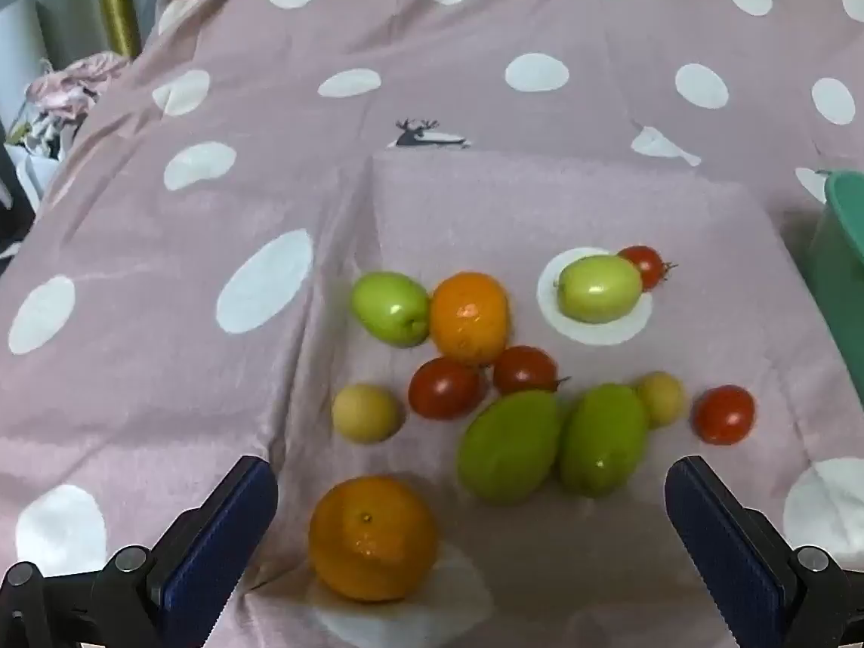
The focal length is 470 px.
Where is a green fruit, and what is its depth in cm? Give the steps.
Position in the image: (508, 447)
Edges: (496, 503), (520, 392)
Size in the image = sqrt((520 - 496)**2 + (503 - 392)**2) = 114 px
True size ~ 4.4 cm
Distance = focal length * true size / size in the image = 470 * 4.4 / 114 = 18.1 cm
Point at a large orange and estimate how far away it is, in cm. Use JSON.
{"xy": [374, 539], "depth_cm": 13.4}
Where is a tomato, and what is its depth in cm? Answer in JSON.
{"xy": [723, 420], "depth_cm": 18.7}
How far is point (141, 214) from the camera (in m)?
0.294
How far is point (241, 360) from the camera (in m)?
0.199
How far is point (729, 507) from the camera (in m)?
0.080
